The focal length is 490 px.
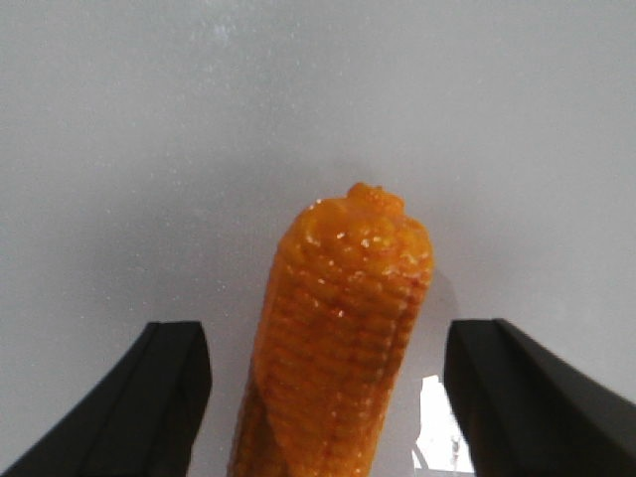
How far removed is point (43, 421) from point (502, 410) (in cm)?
17.3

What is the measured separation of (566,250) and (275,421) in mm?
114

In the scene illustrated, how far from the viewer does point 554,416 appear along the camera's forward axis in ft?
0.264

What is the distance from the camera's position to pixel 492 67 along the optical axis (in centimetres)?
17.5

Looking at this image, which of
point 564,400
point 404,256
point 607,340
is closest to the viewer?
point 564,400

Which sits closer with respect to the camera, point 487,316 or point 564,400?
point 564,400

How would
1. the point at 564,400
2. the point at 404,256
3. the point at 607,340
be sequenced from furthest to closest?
the point at 607,340 > the point at 404,256 > the point at 564,400

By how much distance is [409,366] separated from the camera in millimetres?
174

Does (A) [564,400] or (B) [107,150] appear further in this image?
(B) [107,150]

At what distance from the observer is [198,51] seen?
0.605 feet

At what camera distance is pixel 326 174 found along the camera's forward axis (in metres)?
0.179

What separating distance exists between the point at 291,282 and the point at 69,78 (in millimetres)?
125

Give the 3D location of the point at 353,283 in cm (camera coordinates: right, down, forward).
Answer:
(1.0, 1.5, 13.0)

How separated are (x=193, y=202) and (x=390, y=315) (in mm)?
90

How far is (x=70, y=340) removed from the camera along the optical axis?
185 mm

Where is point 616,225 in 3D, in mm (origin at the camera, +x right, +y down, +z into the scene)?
(104, -1, 170)

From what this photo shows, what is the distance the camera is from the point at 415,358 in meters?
0.174

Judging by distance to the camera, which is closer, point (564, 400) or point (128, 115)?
point (564, 400)

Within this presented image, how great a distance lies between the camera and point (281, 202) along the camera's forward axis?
0.180 m

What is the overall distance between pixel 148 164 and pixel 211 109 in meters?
0.031

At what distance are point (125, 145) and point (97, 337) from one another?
0.072 m

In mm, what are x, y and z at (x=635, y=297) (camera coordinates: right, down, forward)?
(110, 24, 169)

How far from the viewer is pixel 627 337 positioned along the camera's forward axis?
6.63 inches
